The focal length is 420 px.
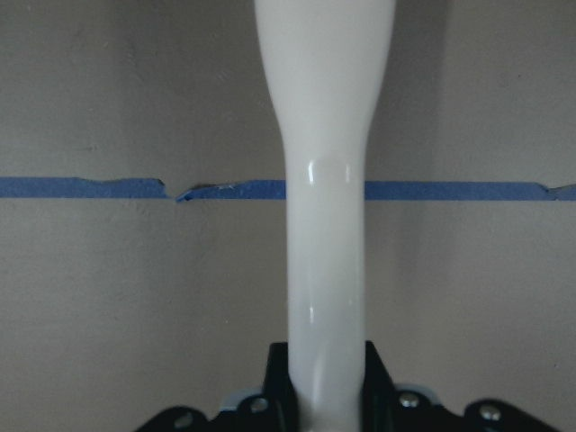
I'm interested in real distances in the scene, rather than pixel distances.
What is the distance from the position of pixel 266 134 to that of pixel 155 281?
9.4cm

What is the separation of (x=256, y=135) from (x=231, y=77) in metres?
0.027

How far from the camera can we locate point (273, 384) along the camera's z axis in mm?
126

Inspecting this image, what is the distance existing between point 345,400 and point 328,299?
32mm

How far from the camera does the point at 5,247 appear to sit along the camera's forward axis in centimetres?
20.0

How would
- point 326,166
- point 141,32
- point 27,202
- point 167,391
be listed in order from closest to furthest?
point 326,166, point 141,32, point 27,202, point 167,391

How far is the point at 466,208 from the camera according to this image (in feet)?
0.694

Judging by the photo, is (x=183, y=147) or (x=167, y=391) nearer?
(x=183, y=147)

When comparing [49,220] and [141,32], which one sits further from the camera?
[49,220]

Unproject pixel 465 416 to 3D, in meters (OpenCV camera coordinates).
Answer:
(0.045, 0.051, 0.106)

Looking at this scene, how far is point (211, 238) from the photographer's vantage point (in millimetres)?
207

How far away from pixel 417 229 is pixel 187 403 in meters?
0.166

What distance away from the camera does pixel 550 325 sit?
24.6cm

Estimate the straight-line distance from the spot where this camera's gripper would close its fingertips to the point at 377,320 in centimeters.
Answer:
8.2

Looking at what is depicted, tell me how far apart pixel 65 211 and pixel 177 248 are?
5.4cm

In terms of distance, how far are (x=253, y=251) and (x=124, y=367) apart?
0.102 m

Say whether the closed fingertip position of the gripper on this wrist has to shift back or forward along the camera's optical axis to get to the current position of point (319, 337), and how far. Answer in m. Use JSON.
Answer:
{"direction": "back", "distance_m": 0.031}

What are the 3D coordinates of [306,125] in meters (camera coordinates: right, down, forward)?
(0.005, -0.028, 0.128)

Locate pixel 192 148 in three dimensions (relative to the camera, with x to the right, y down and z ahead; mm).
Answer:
(-44, -31, 189)

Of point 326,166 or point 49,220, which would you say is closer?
point 326,166

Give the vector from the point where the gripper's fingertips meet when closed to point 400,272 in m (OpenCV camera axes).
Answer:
(0.047, -0.029, 0.062)

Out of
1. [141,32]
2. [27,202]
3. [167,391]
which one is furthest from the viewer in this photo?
[167,391]

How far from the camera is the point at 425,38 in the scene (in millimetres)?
178

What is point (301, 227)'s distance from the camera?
0.429 feet

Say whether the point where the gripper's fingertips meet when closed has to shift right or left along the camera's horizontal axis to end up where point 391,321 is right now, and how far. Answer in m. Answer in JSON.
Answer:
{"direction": "right", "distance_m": 0.045}

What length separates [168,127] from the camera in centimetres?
18.5

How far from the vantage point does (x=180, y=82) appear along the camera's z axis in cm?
17.8
